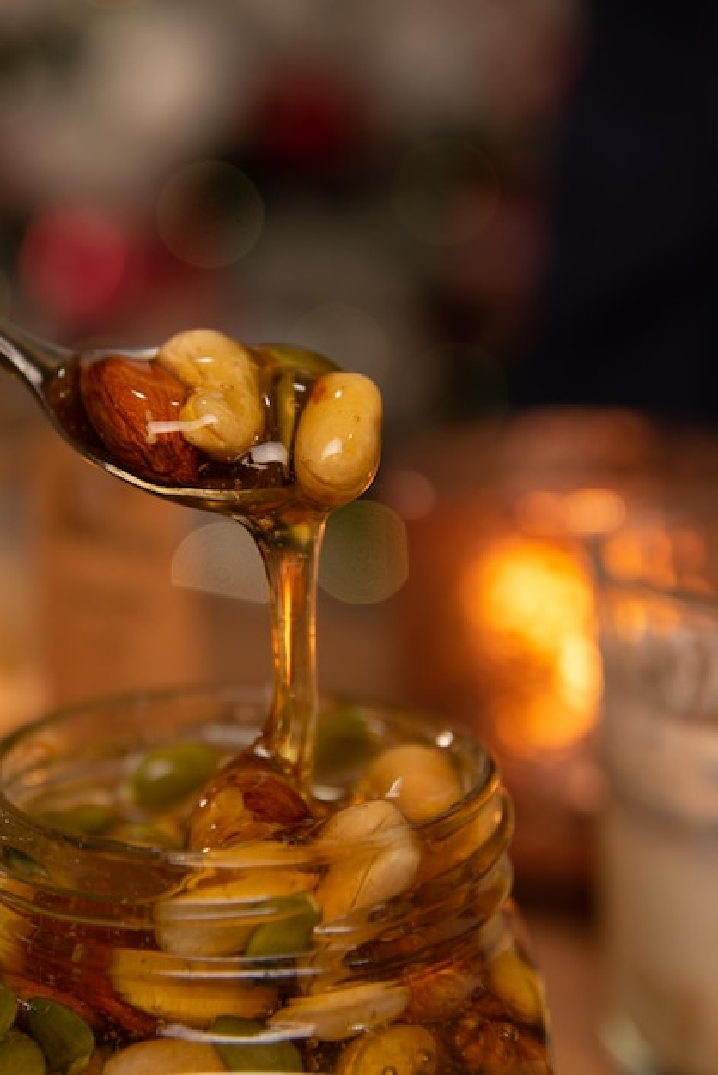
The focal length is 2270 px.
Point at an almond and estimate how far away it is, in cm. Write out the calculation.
Pixel: (133, 416)
Edges: (100, 359), (184, 485)
Span in pixels = sqrt((184 - 100)^2 + (485 - 359)^2) = 151 px
Physical span: about 1.9 cm
Depth = focal length * physical span / span in pixels = 2270 * 1.9 / 151 = 28.6 cm
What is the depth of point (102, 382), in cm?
29.0
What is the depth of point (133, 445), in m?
0.28
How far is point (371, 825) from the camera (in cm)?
27.9
